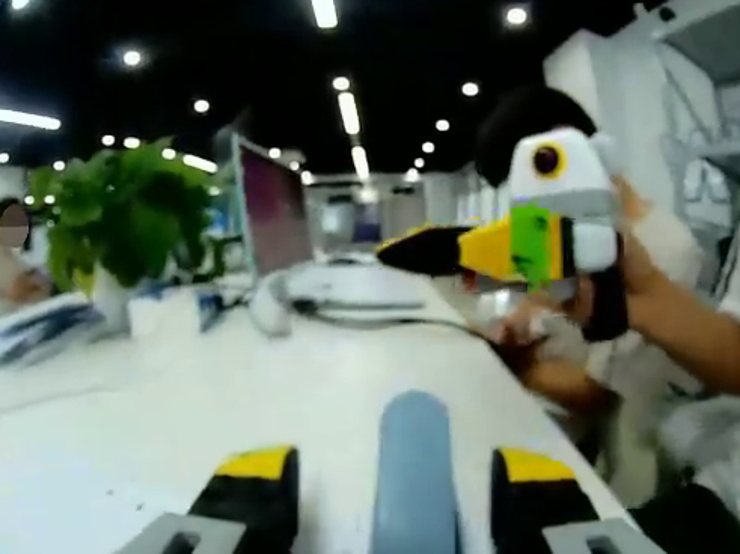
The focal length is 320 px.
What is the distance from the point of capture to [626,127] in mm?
1564

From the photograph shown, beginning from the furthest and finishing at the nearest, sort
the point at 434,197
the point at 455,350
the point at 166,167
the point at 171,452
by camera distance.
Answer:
the point at 434,197 → the point at 166,167 → the point at 455,350 → the point at 171,452

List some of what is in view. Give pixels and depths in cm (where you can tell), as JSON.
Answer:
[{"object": "white worktop", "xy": [104, 428]}, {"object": "punch", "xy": [416, 496], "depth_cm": 6.5}]

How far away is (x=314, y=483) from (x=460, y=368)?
0.157 meters

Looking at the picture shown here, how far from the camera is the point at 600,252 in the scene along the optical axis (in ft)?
0.418

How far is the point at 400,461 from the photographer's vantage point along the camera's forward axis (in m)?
0.073

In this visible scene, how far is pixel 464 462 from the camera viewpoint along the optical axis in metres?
0.129

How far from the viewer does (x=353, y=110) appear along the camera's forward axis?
4.297 meters

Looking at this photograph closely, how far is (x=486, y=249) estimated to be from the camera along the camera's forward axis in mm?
121

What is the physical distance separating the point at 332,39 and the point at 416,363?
3.567 m

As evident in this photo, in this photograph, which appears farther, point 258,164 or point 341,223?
point 341,223

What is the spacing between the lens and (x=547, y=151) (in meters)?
0.186

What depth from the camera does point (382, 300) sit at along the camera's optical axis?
0.440m

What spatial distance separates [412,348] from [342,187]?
589.9 cm

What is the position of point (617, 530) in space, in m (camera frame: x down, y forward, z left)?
(0.057, 0.038, -0.055)

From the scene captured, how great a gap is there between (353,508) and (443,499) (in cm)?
6.2

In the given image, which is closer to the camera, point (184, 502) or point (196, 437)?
point (184, 502)

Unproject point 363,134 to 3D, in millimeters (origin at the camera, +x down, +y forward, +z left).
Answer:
(-2454, 5141, 153)
